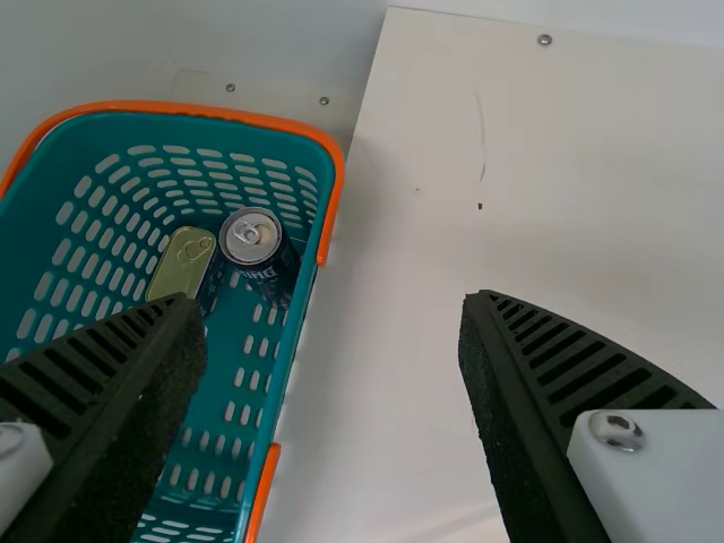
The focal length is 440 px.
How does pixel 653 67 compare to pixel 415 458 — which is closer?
pixel 415 458

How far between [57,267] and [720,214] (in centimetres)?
59.1

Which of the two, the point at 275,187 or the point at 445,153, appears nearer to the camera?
the point at 445,153

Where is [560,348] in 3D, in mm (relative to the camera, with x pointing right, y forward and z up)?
(42, 93, -18)

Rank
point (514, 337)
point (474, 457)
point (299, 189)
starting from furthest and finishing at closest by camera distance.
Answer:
point (299, 189)
point (474, 457)
point (514, 337)

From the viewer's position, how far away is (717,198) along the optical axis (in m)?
0.389

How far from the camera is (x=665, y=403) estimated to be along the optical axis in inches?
2.97

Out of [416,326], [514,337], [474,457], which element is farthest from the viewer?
[416,326]

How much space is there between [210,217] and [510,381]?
1.654ft

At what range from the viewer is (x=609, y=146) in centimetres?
41.1

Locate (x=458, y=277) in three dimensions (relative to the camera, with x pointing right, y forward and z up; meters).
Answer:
(0.082, 0.375, -0.011)

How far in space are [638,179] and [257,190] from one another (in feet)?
1.220

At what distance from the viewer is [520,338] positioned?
0.320 feet

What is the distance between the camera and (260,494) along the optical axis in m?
0.263

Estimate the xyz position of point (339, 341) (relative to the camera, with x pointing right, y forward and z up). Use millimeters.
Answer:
(-18, 361, -62)

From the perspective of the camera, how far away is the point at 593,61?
0.443m

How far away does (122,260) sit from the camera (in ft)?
1.532

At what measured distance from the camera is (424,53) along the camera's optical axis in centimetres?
45.5

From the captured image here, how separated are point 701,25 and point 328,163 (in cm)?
39.4

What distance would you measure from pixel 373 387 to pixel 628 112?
0.355m

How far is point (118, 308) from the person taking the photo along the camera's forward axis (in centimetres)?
46.7

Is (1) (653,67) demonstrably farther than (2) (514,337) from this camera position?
Yes

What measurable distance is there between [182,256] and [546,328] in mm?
456
